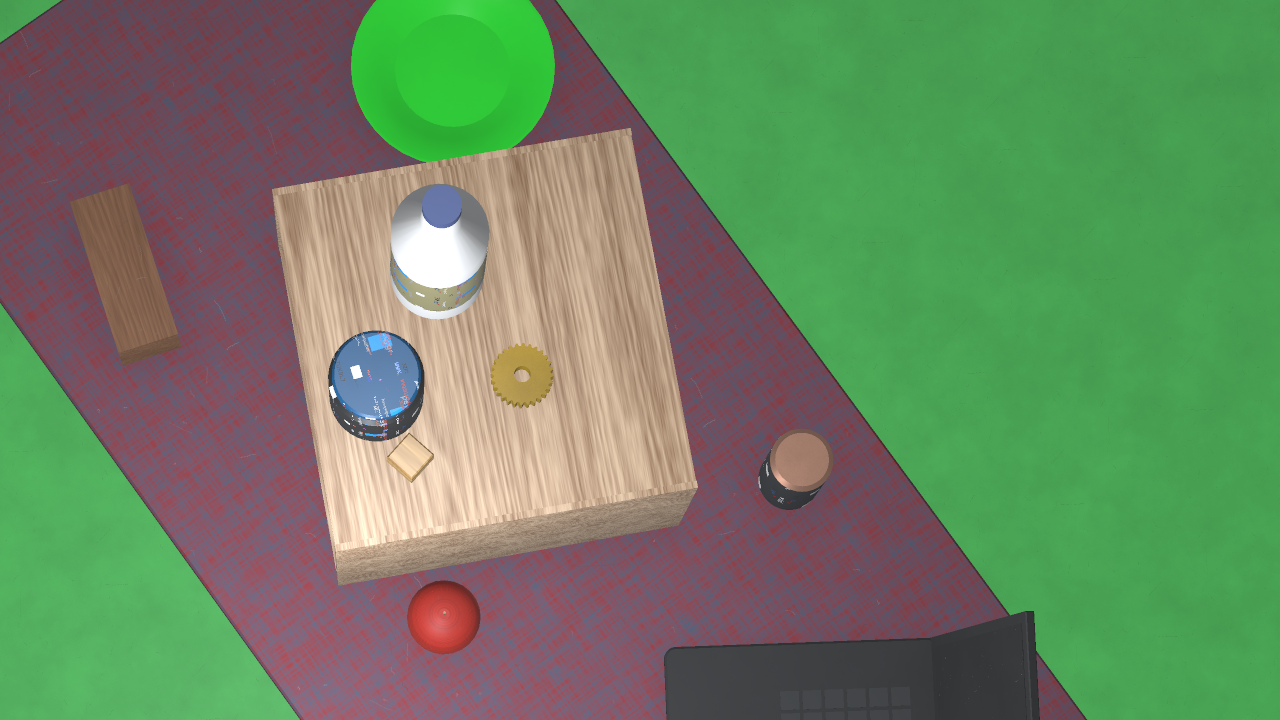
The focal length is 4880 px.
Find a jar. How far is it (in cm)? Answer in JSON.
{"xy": [376, 385], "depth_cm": 381.4}
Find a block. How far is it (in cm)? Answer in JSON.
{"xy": [125, 274], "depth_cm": 412.1}
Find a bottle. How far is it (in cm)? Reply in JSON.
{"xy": [438, 251], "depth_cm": 372.5}
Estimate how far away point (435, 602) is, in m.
4.110
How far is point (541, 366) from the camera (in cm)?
392.2
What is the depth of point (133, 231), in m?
4.127
